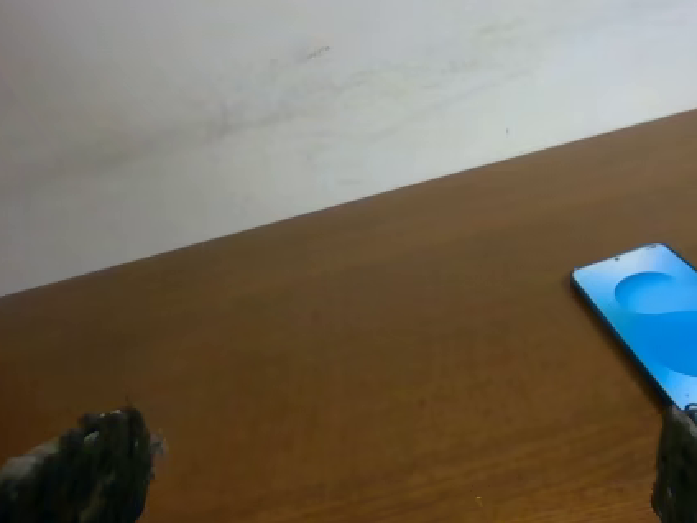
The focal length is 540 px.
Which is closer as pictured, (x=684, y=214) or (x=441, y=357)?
(x=441, y=357)

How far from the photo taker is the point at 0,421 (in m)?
0.48

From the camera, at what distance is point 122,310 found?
23.10 inches

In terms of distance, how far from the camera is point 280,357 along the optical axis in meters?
0.43

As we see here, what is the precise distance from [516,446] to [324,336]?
0.19 meters

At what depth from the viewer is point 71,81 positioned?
23.08 inches

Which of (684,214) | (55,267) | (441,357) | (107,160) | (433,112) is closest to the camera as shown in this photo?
(441,357)

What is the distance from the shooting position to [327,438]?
337mm

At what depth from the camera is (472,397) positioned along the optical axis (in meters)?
0.32

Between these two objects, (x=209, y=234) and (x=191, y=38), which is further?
(x=209, y=234)

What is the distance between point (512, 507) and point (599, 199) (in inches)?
12.44

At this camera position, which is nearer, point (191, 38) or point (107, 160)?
point (191, 38)

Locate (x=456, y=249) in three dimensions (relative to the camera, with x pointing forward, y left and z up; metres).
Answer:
(0.476, -0.098, 0.011)

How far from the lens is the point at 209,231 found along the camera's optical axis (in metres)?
0.67

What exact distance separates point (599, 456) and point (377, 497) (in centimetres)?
11.9

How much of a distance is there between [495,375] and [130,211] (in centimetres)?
49.4

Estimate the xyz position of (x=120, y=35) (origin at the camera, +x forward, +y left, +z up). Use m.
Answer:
(0.561, 0.227, 0.228)

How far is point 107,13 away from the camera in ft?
1.81

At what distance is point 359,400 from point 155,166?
405 millimetres

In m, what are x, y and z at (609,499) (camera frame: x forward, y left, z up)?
(0.242, -0.124, -0.113)

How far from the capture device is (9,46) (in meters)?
0.57

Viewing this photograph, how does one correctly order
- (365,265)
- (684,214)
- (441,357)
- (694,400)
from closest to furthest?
(694,400) < (441,357) < (684,214) < (365,265)

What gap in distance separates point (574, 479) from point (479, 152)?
420 mm
